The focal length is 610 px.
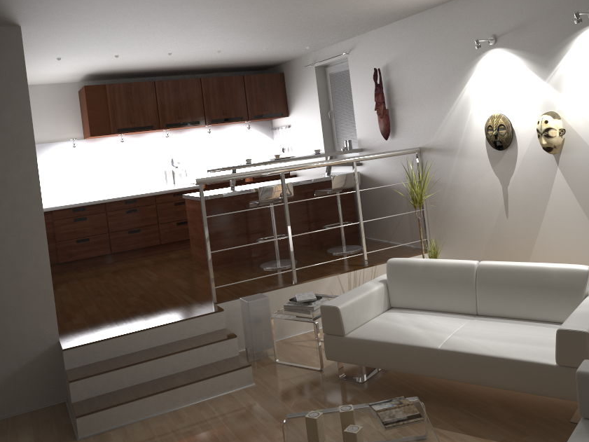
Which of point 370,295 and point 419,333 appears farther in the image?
point 370,295

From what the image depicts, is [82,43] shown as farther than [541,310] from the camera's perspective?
Yes

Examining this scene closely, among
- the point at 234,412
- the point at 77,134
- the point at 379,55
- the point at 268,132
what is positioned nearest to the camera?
the point at 234,412

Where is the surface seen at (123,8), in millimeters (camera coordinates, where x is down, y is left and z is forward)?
(-1500, 1210, 4217)

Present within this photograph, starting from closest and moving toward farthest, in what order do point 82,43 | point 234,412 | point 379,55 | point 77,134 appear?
point 234,412
point 82,43
point 379,55
point 77,134

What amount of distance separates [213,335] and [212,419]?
0.85 meters

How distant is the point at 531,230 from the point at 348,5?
7.84 ft

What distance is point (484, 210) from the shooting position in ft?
17.8

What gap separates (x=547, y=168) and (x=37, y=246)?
3902 millimetres

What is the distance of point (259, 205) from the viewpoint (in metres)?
6.54

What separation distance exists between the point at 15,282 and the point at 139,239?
10.9 ft

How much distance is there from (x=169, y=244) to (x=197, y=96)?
1971mm

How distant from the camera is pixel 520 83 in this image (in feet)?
15.6

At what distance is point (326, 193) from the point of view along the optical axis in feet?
22.5

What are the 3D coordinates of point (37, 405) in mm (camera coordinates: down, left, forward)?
(1326, 1873, 4752)

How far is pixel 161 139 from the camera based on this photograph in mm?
8555

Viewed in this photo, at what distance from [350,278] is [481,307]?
5.75 ft

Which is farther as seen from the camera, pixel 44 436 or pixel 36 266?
pixel 36 266

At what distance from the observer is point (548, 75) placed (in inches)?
177

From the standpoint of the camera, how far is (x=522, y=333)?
3818 millimetres

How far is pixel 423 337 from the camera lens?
400 cm

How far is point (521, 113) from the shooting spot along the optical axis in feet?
15.8

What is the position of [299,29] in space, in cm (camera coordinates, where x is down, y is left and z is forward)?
(-189, -5, 590)
